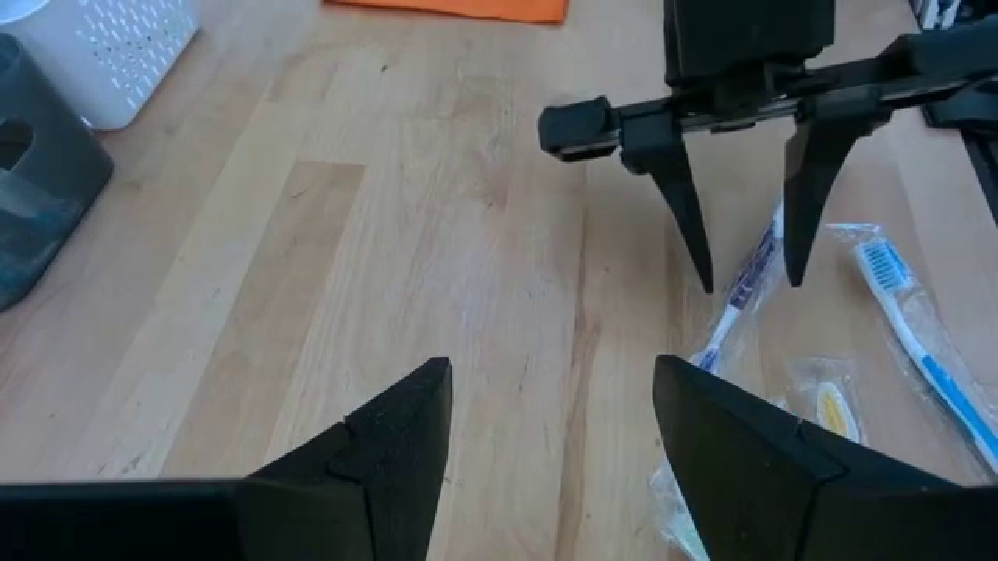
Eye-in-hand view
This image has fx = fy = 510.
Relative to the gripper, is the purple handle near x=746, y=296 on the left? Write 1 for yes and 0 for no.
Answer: 0
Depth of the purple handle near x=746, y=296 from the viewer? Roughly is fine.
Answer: Approx. 10 inches.
